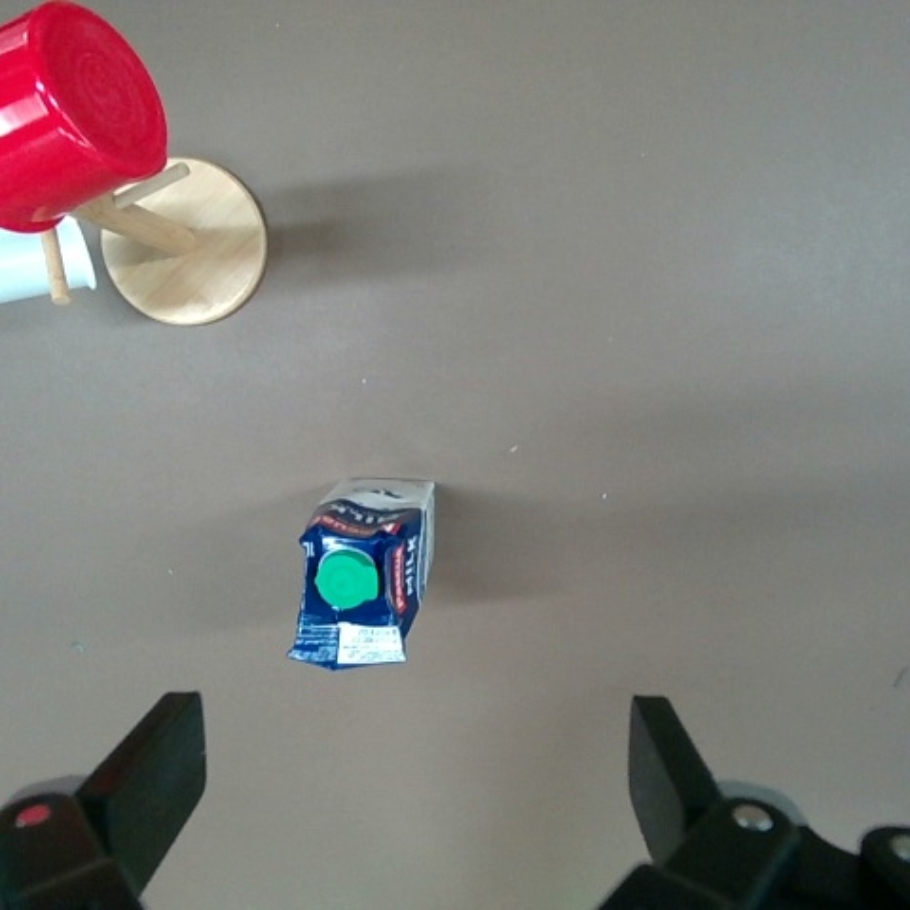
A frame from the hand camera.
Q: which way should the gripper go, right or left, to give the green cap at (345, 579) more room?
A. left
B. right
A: B
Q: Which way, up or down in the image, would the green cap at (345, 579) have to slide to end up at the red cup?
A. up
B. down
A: A
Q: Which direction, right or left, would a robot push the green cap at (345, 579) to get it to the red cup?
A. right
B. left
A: B
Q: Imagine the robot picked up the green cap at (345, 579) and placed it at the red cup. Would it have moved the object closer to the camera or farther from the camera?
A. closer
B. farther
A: A
